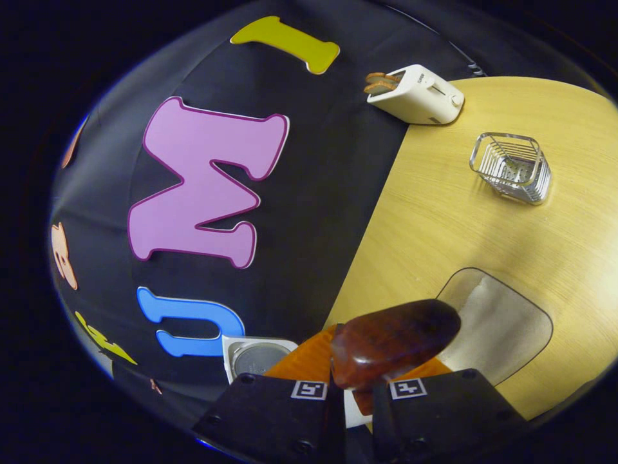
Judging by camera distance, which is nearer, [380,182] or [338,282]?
[380,182]

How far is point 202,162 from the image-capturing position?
1.067 feet

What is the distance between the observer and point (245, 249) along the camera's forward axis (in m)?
0.431

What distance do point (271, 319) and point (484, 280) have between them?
0.534 metres

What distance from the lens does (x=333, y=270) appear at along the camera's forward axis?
1.968ft

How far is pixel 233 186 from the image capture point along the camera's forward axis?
370 mm

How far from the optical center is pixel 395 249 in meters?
0.493

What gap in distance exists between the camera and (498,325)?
18.8 centimetres

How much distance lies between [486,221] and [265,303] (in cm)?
55.0

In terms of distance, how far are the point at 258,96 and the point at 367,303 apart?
0.647 m

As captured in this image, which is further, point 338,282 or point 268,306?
point 338,282

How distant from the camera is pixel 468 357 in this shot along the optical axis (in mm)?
214

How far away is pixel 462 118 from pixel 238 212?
56.2 centimetres

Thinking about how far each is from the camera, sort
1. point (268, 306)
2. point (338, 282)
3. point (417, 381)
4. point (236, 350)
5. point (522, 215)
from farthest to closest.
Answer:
point (338, 282) → point (268, 306) → point (236, 350) → point (522, 215) → point (417, 381)

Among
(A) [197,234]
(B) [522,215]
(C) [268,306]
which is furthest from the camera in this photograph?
(C) [268,306]

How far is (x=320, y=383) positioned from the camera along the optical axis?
0.212ft

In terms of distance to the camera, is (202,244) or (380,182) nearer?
(202,244)

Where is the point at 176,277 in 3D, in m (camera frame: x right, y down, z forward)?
(-0.297, 0.106, 0.377)

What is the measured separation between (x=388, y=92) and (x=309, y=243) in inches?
18.37

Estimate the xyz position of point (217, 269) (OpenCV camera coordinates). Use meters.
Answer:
(-0.204, 0.090, 0.419)

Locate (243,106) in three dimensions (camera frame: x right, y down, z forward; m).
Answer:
(-0.142, -0.269, 0.316)

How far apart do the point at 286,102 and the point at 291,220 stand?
0.296 metres

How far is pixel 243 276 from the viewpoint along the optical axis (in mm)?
456
